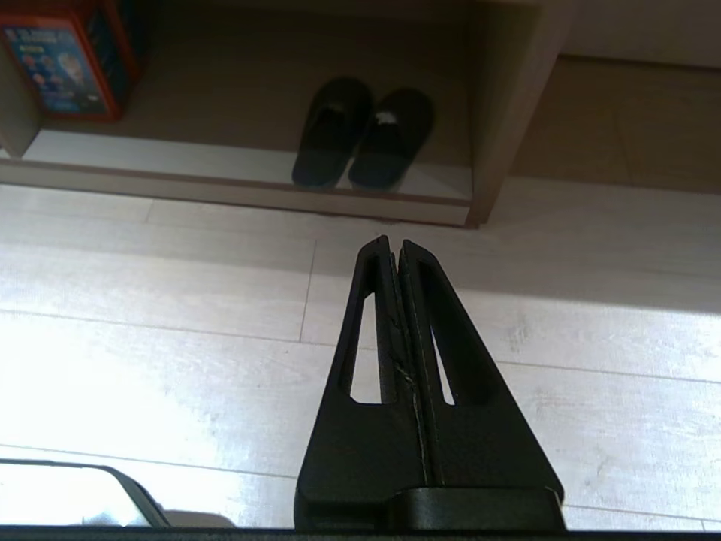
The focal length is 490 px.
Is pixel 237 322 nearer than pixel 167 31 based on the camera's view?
Yes

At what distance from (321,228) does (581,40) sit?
761 millimetres

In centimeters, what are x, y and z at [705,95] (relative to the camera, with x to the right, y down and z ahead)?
(78.7, -40.0, 109.5)

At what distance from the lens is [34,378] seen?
0.72 m

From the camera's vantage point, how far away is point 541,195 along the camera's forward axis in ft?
3.07

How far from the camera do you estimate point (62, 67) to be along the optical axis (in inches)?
31.46

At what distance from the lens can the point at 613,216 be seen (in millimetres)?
919

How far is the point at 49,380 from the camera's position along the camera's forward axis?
71.7 cm

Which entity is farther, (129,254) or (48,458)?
(129,254)

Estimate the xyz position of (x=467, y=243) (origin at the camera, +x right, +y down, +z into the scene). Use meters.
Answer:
(0.194, -0.050, 0.879)

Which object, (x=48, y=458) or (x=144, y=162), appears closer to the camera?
(x=48, y=458)

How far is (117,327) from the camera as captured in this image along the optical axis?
2.513 ft

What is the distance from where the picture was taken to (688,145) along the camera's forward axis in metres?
1.02

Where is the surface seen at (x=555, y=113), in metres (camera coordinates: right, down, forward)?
(0.423, -0.342, 1.047)

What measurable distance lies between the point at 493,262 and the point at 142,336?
60.3 cm

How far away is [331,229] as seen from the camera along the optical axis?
883 millimetres

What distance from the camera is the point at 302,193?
0.85 m

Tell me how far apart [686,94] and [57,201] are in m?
1.35

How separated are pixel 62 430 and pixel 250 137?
0.56m

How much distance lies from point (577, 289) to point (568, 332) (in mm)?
87

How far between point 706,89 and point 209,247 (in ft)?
3.79
